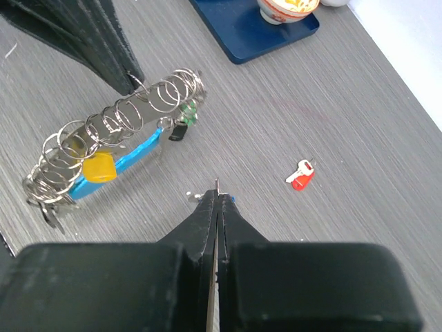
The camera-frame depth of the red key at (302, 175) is 402 millimeters.
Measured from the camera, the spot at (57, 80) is 333 millimeters away.
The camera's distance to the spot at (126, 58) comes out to 155 millimeters.
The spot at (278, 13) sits 422 millimeters from the camera.
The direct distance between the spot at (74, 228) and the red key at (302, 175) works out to 305 millimeters.
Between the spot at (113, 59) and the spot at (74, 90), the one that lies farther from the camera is the spot at (74, 90).
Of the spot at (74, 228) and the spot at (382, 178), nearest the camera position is the spot at (74, 228).
